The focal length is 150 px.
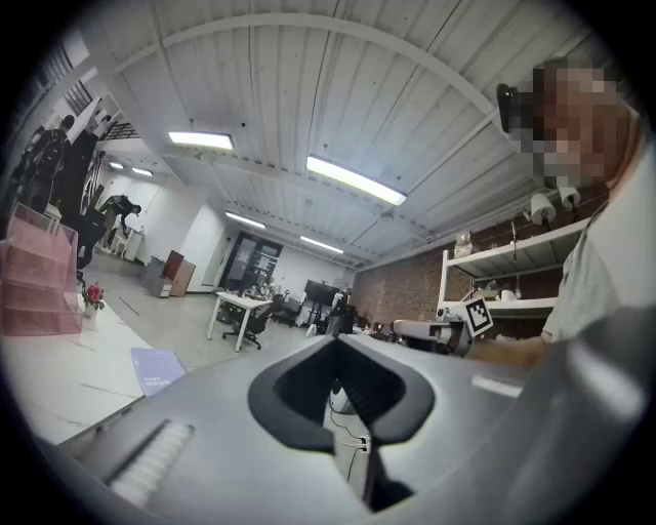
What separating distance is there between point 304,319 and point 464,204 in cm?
549.8

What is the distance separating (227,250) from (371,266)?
4998 mm

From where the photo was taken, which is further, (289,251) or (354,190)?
(289,251)

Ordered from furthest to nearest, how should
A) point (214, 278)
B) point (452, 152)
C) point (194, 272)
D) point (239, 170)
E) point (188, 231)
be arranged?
point (214, 278) → point (194, 272) → point (188, 231) → point (239, 170) → point (452, 152)

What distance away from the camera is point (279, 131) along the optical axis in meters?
1.566

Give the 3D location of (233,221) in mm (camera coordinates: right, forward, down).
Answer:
(-3378, 4738, -1306)

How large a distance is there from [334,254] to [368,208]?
2.871 metres

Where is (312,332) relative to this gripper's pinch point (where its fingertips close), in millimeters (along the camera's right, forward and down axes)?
(-551, 3978, 1989)

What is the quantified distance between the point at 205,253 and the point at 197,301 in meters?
1.394

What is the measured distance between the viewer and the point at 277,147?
1.814 meters

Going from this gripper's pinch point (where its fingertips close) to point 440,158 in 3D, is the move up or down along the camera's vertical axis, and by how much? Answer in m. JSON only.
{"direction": "up", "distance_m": 1.164}

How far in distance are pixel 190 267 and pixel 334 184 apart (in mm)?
3850

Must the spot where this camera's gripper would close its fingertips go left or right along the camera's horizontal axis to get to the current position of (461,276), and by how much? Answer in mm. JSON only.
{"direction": "right", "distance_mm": 1759}

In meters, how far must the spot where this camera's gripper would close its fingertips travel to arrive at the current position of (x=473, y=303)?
0.289

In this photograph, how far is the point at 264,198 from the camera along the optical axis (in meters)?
3.279

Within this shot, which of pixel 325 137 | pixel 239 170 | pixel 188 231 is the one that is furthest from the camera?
pixel 188 231

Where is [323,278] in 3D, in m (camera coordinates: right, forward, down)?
(-0.283, 5.375, 0.647)

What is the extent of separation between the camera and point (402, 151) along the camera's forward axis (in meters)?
1.423

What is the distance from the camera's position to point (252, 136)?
1.676m

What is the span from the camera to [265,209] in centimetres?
383.0

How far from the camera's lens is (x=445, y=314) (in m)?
0.272

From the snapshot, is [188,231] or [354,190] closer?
[354,190]

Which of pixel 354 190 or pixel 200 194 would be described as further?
pixel 200 194

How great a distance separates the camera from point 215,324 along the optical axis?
2515 mm

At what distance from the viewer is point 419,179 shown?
1.544 meters

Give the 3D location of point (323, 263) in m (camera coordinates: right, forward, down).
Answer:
(-0.287, 5.467, 0.110)

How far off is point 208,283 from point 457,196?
658.9 centimetres
